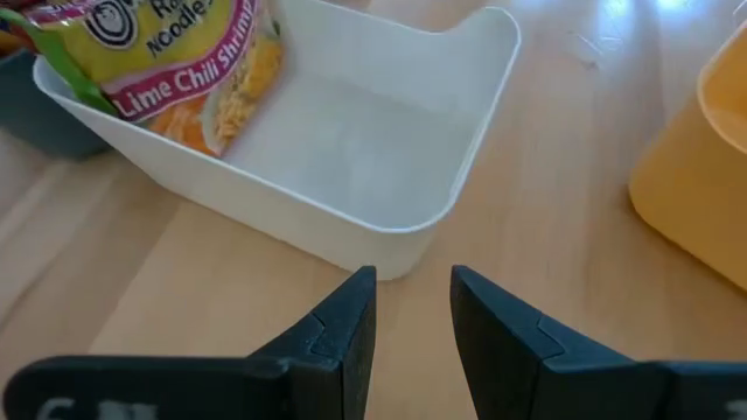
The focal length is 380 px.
<question>The blue-grey tray located at [47, 121] would fall on which page of a book spread, right or left, if the image is printed as-is?
Options: right | left</question>
<answer>left</answer>
<question>With pixel x increasing to the right, is the image centre's x minus the blue-grey tray located at [47, 121]'s x-coordinate negative or positive?
Options: positive | negative</question>
<answer>positive</answer>
